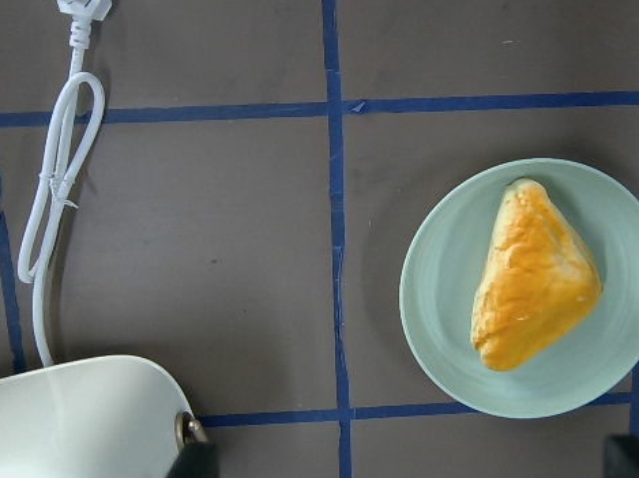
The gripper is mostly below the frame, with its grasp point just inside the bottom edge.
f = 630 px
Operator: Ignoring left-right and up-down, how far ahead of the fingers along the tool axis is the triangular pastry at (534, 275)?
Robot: Approximately 27.2 cm.
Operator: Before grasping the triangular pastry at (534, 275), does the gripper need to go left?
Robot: No
